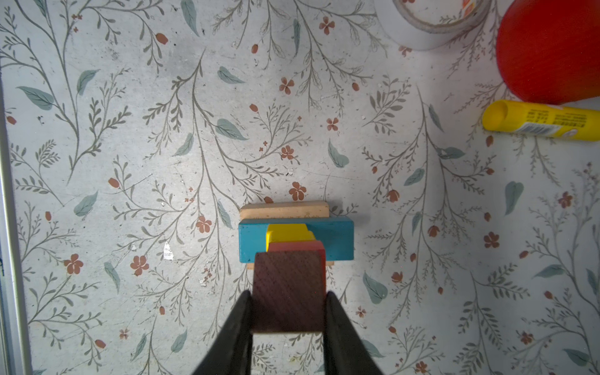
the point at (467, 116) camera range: 20.1 centimetres.
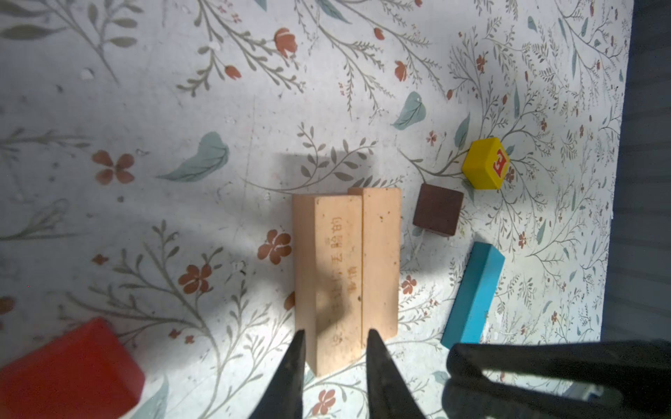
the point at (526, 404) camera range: 8.1 centimetres.
